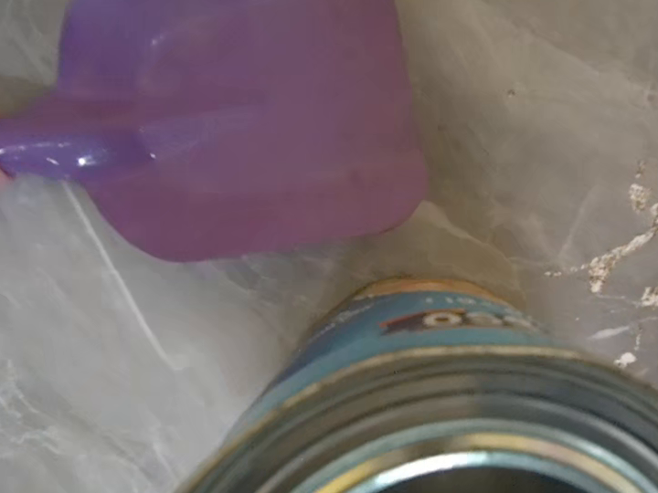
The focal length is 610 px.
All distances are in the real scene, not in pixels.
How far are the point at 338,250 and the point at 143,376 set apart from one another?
2.49 inches

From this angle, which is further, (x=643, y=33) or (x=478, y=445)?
(x=643, y=33)

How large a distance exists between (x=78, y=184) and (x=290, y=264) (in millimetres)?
57

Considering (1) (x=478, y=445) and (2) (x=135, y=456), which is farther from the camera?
(2) (x=135, y=456)

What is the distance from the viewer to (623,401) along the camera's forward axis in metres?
0.07

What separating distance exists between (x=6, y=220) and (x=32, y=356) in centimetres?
3.4

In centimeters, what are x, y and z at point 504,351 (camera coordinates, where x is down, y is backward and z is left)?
(1.2, -7.0, -2.1)

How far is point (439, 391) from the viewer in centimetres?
6.9

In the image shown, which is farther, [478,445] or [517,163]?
[517,163]

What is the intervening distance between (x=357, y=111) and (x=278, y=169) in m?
0.02

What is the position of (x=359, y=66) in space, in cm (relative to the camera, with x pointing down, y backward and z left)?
(-3.9, -15.5, -0.9)

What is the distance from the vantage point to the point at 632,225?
169 mm

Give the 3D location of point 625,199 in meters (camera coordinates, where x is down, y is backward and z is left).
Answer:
(-0.013, -0.169, -0.087)

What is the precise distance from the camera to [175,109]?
169 millimetres

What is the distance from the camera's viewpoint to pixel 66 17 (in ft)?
0.57

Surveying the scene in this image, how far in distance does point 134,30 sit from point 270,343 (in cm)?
7.9

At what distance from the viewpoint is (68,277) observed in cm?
18.3

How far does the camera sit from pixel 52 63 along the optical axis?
0.18 meters

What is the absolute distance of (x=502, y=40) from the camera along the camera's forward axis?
0.564 feet

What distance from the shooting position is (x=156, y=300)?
0.593ft
